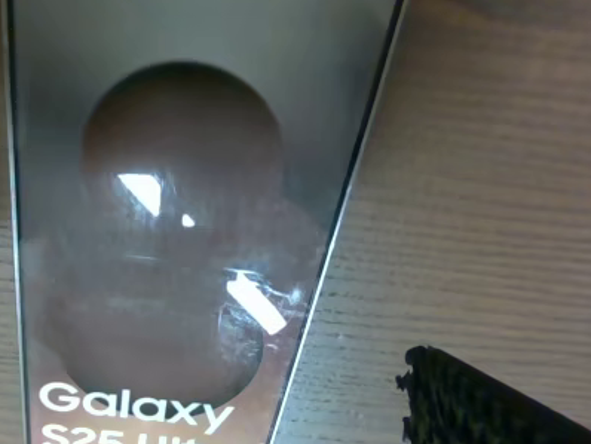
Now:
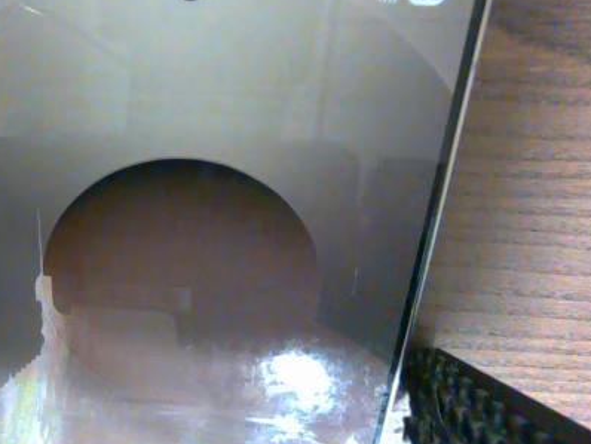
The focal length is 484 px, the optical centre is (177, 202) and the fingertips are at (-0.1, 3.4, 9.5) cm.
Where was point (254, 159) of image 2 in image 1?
[242, 64]
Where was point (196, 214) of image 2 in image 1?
[197, 104]
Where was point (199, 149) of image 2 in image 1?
[202, 54]
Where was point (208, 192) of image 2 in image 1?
[206, 86]
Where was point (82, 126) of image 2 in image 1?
[122, 35]
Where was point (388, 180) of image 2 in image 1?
[337, 83]
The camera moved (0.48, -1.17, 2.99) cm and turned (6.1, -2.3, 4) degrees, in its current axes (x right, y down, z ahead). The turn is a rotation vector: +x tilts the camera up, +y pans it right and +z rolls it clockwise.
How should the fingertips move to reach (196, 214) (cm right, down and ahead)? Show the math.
Same point in image 1: (197, 104)
Lens distortion: small
Without the rotation = (197, 104) rotated by (-6.1, 2.3, -4) degrees = (211, 155)
Disparity in y = 155 - 214 = -59 px
Pixels from centre = 155 - 202 = -47 px
Depth = (focal length × move down - pixels from centre × move ahead) / disparity = (484 × (-1.17) - (-47) × 2.99) / (-59) = (-566.28 - (-140.53)) / (-59) = -425.75 / (-59) = 7.2 cm
Right of the camera = (x - centre x) × depth / focal length = (196 - 177) × 7.2 / 484 = 0.3 cm
Down from the camera = (y - centre y) × depth / focal length = (214 - 202) × 7.2 / 484 = 0.2 cm
From the fingertips = (right, down, depth) - fingertips = (0.3, 0.2, 7.2) - (-0.1, 3.4, 9.5) = (0.4, -3.2, -2.3) cm
If I closed now, would that point be between the fingertips? no
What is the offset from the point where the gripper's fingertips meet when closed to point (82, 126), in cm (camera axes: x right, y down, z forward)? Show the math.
Same point in image 1: (122, 35)
Lens distortion: small
Without the rotation = (122, 35) rotated by (-6.1, 2.3, -4) degrees = (134, 95)
Disparity in x = 134 - 82 = 52 px
Pixels from centre = 134 - 177 = -43 px
Depth = (focal length × move right - pixels from centre × move ahead) / disparity = (484 × 0.48 - (-43) × 2.99) / 52 = (232.32 - (-128.57)) / 52 = 360.89 / 52 = 6.9 cm
Right of the camera = (x - centre x) × depth / focal length = (82 - 177) × 6.9 / 484 = -1.4 cm
Down from the camera = (y - centre y) × depth / focal length = (126 - 202) × 6.9 / 484 = -1.1 cm
From the fingertips = (right, down, depth) - fingertips = (-1.4, -1.1, 6.9) - (-0.1, 3.4, 9.5) = (-1.3, -4.5, -2.6) cm
If I closed now, would that point be between the fingertips? no
